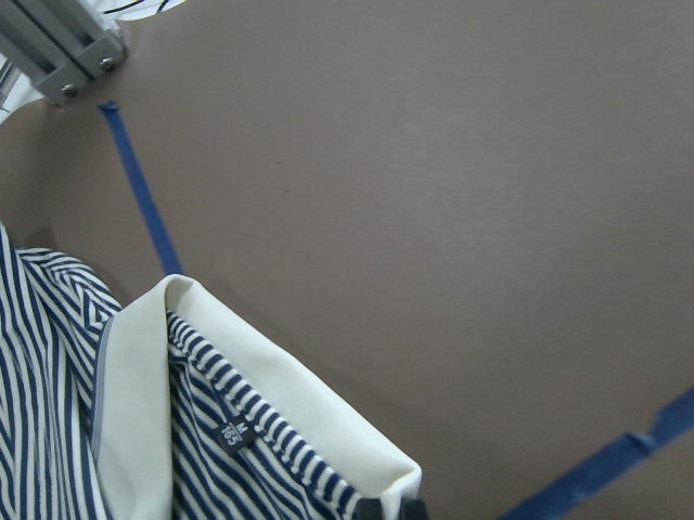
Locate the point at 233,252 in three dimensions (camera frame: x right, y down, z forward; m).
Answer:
(-0.060, -0.003, 0.263)

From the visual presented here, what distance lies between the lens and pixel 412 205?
0.789 feet

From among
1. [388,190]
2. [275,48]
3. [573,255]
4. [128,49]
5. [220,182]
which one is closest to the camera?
[573,255]

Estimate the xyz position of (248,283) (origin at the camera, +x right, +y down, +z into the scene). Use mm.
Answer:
(-50, 12, 251)

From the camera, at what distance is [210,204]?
28.3 cm

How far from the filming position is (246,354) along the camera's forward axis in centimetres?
20.3

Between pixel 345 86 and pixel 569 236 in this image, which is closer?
pixel 569 236

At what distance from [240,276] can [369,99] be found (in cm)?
12.1

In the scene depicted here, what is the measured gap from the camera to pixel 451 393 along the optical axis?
0.645 ft

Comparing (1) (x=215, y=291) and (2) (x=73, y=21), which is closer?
(1) (x=215, y=291)

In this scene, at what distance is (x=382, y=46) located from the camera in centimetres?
29.4

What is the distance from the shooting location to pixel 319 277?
0.24m

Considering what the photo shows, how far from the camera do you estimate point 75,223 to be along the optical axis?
31.2 cm

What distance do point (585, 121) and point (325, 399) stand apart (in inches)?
6.72

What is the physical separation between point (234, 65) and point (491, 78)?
0.553 feet

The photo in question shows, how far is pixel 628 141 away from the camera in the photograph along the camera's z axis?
220 mm

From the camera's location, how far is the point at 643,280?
19.3 centimetres

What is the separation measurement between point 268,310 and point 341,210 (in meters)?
0.06

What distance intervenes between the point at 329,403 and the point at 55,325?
0.569ft

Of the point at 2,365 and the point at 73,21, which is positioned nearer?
the point at 2,365

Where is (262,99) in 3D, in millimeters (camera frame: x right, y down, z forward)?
(-52, -98, 307)

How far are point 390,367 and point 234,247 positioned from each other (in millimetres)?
108

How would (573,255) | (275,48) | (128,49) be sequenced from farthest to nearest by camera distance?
(128,49) → (275,48) → (573,255)
